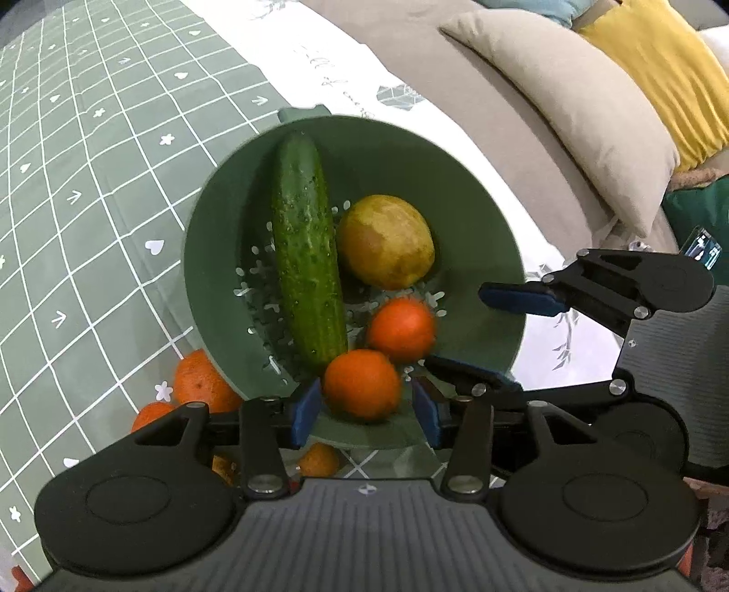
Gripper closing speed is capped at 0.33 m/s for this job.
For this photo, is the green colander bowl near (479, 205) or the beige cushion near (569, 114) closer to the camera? The green colander bowl
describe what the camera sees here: A gripper is over a green colander holding a cucumber and some round orange and yellowish produce, on a green and white tablecloth next to a seat with cushions.
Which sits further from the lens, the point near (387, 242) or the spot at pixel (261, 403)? The point near (387, 242)
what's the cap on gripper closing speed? The closing speed is capped at 0.33 m/s.
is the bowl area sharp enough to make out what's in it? yes, reasonably sharp
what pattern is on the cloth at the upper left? white grid lines with small motifs on green
